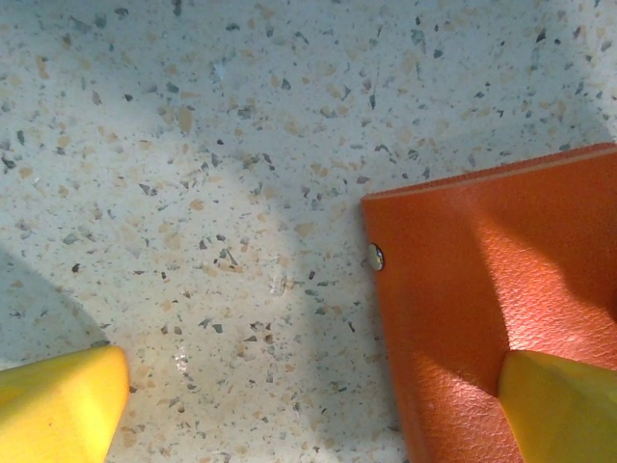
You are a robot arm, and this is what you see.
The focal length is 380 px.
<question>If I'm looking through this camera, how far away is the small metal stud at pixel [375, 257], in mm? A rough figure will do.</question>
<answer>87 millimetres</answer>
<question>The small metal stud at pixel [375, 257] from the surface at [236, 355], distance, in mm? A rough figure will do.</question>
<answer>44 millimetres</answer>
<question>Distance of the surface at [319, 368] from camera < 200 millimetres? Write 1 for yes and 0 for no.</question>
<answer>1</answer>
